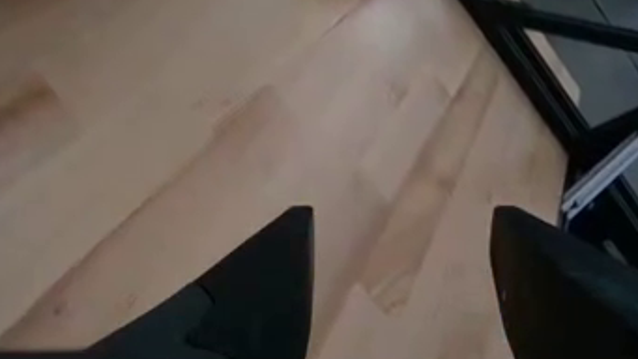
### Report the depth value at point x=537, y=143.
73.6 cm.

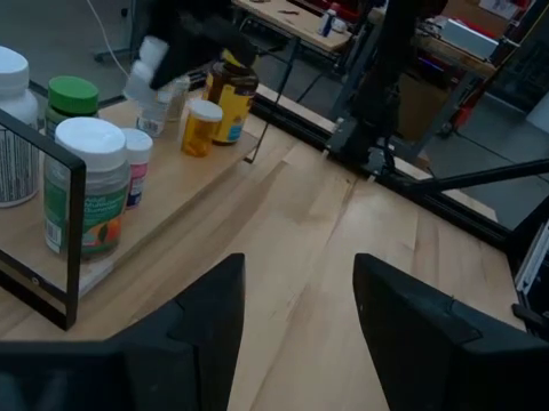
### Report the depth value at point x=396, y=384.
8.1 cm.

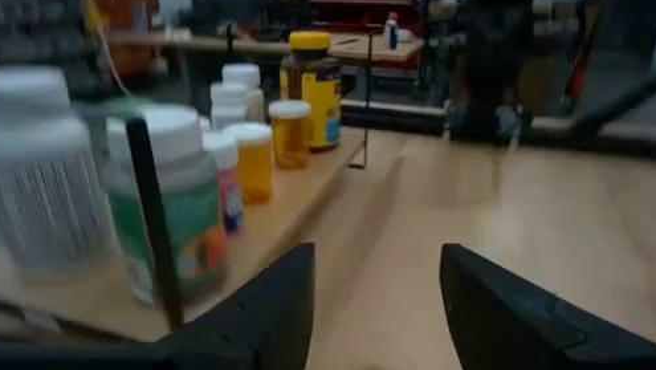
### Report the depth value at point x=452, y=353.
29.9 cm.

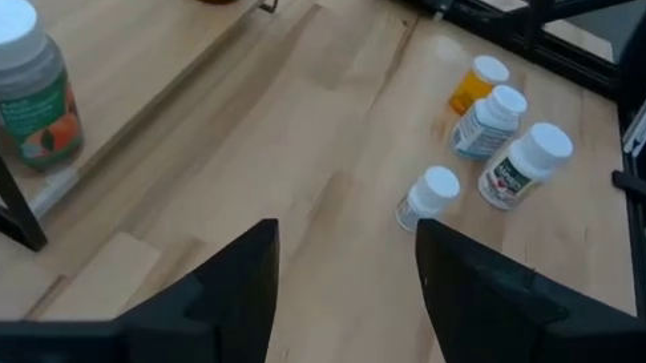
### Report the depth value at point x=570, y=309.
6.4 cm.

